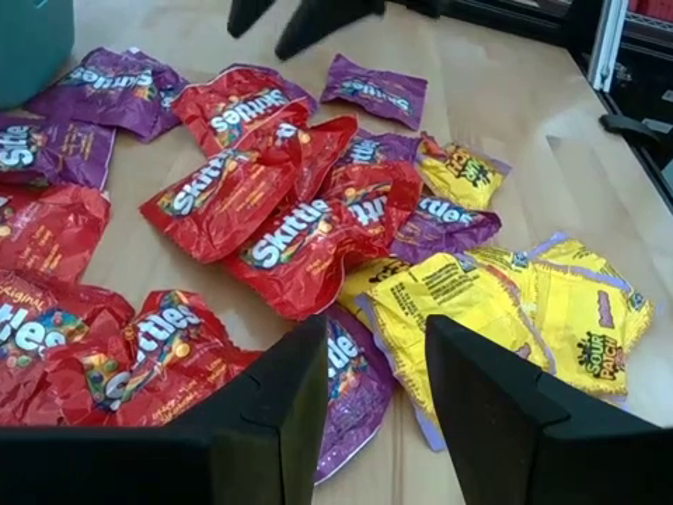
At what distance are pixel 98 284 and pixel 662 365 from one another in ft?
0.97

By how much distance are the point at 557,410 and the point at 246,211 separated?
0.18 m

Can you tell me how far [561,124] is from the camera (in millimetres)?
432

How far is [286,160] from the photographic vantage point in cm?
24.1

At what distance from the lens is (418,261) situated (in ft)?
0.77

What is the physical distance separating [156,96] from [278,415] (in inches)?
11.61

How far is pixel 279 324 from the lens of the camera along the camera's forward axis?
0.21 metres

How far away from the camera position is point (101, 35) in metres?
0.37

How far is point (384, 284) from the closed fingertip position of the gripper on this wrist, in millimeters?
98

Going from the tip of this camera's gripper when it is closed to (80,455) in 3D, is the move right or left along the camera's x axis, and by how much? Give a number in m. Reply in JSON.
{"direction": "left", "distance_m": 0.032}

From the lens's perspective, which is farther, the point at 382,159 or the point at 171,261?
the point at 382,159

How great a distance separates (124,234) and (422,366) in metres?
0.16

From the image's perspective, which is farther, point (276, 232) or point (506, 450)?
point (276, 232)

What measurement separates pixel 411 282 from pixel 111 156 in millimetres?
194

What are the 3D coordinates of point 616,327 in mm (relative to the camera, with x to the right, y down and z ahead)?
(145, 39, 231)

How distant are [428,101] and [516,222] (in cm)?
15.5

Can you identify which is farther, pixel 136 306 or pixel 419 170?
pixel 419 170

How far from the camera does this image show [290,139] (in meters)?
0.26

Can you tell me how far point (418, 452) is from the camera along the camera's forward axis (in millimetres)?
184

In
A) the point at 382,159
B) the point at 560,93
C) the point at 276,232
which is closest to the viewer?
the point at 276,232

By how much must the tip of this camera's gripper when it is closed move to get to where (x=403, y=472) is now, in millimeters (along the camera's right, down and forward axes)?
(15, 67, 69)

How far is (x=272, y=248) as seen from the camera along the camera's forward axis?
217mm

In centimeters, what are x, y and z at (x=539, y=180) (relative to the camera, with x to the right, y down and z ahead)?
(15.8, -5.7, 35.2)

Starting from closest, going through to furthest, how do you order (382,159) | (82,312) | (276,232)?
(82,312), (276,232), (382,159)

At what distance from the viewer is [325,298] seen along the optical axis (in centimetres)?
20.2

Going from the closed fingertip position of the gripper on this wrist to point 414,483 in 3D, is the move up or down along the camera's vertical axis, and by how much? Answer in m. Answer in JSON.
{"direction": "down", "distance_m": 0.070}

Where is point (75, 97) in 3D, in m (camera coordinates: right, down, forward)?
(-0.167, -0.099, 0.291)
